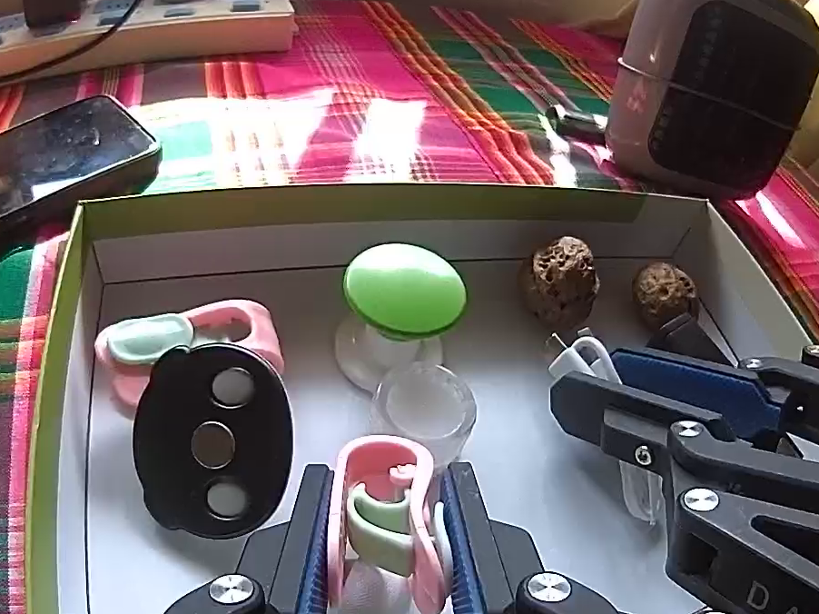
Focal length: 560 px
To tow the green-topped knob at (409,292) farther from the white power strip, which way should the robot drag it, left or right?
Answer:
right
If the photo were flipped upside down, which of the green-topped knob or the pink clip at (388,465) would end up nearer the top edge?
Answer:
the pink clip
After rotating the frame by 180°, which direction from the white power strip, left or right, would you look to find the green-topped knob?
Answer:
left
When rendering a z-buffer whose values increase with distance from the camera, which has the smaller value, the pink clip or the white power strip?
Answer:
the pink clip
